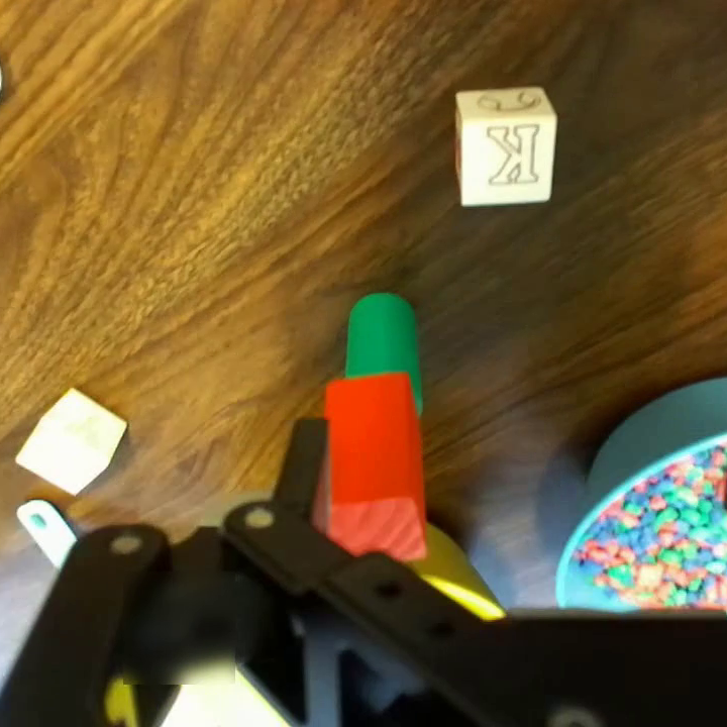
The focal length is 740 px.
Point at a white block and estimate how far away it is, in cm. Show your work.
Pixel: (509, 162)
Edges: (505, 89), (508, 205)
Apparent size = sqrt((508 - 505)**2 + (205 - 89)**2) = 116 px
Real size ~ 4.0 cm
Distance from the camera = focal length * real size / apparent size = 740 * 4.0 / 116 = 25.5 cm
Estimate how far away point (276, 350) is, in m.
0.329
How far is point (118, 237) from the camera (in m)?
0.295
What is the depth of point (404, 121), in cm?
26.6
